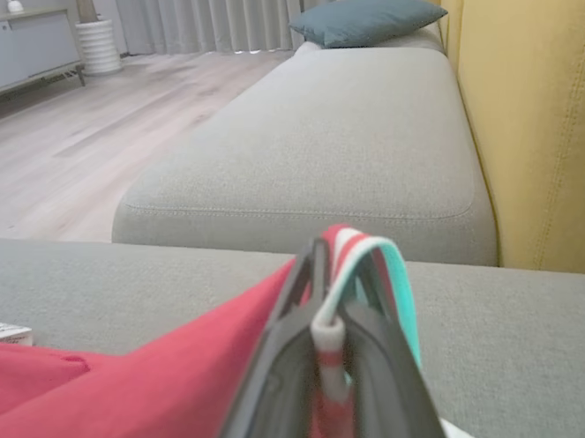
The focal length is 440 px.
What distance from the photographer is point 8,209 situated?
1482 mm

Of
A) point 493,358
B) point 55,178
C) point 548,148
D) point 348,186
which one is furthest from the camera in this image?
point 55,178

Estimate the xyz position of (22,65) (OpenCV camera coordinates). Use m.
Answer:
(-1.544, -0.882, 2.583)

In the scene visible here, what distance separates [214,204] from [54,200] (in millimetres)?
1105

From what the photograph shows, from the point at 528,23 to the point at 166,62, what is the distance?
3.570 m

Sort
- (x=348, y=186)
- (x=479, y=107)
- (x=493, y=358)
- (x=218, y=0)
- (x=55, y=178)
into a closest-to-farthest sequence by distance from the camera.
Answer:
(x=493, y=358), (x=348, y=186), (x=479, y=107), (x=55, y=178), (x=218, y=0)

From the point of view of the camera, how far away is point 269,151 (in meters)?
0.695

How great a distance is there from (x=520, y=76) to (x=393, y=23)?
1143 mm

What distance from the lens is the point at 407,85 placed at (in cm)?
98.8

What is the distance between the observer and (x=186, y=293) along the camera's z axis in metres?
0.389

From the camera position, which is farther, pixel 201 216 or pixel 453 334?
pixel 201 216

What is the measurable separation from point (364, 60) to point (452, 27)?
1.570 ft

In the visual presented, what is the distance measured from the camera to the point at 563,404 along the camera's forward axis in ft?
0.814

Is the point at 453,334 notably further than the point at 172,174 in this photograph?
No

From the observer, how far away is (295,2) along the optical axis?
346.2cm

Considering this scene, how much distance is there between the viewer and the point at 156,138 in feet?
6.426

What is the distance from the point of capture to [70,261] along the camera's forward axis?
46.8 centimetres

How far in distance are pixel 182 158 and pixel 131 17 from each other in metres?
3.776

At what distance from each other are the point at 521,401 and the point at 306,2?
3713 mm

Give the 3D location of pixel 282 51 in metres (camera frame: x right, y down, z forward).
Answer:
(-0.077, -1.399, 3.628)

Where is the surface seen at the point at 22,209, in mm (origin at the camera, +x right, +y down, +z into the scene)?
(-873, -32, 1471)

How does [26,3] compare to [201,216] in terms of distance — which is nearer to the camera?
[201,216]

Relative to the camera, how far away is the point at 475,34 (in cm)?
95.5
